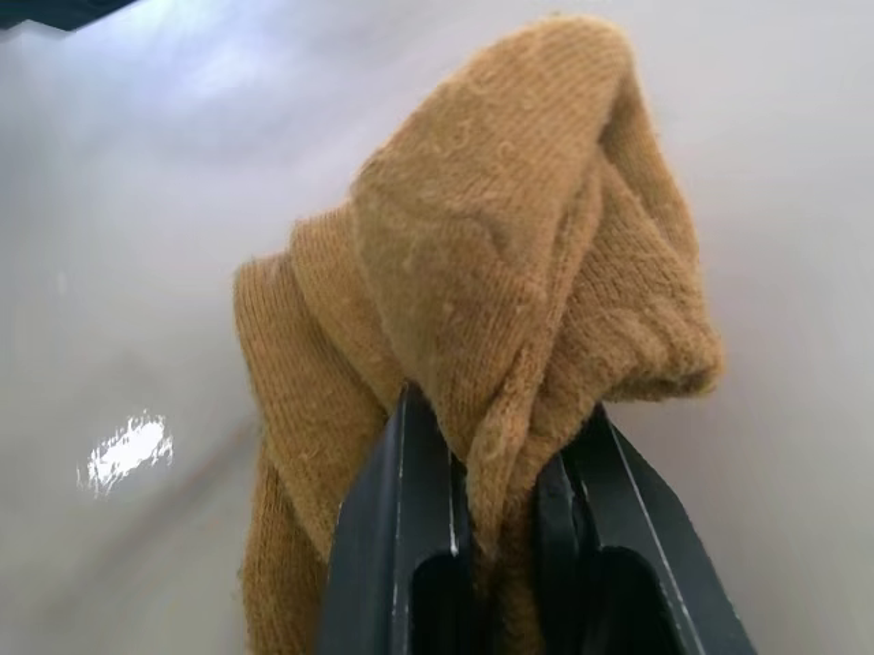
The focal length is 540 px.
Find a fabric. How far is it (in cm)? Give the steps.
Location: (505, 262)
Edges: (469, 63), (486, 595)
Size in the image = sqrt((486 - 469)^2 + (595 - 63)^2) = 532 px
Real size: about 6.8 cm
Depth = focal length * real size / size in the image = 540 * 6.8 / 532 = 6.9 cm
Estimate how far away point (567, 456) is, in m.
0.065
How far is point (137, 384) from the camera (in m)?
0.128
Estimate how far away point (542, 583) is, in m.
0.060
